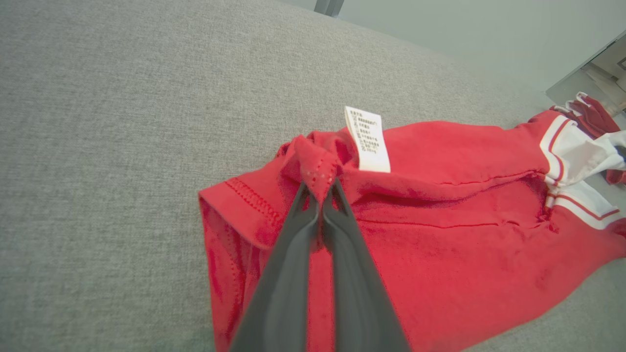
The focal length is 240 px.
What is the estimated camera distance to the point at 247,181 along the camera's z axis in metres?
0.14

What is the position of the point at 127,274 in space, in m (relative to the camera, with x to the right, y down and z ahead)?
(-0.082, 0.046, 0.103)

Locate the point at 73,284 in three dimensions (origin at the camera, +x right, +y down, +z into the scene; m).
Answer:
(-0.101, 0.048, 0.094)

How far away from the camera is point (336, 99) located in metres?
0.20

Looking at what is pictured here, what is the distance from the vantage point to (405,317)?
0.459ft

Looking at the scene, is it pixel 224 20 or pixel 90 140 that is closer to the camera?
pixel 90 140

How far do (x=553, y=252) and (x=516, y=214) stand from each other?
0.04 m

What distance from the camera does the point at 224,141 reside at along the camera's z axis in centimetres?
15.0

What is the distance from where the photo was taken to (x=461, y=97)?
0.29 metres

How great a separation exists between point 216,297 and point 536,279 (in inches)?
9.33

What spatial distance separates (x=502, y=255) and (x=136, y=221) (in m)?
0.24

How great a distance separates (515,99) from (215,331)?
457mm

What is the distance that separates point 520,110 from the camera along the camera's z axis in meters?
0.33

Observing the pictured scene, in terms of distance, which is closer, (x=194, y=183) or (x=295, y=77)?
(x=194, y=183)

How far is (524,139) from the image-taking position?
25.4cm

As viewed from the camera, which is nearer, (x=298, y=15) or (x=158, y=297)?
(x=158, y=297)

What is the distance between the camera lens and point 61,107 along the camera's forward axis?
0.13 m

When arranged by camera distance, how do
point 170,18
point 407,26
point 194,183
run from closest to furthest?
point 194,183, point 170,18, point 407,26

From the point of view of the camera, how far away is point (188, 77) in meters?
0.17

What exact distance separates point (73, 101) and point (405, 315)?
0.23 metres

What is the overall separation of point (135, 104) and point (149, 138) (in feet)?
0.09

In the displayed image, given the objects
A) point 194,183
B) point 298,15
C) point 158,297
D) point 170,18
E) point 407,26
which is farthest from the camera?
point 407,26

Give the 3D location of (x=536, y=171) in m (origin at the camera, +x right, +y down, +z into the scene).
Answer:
(0.218, 0.001, 0.229)
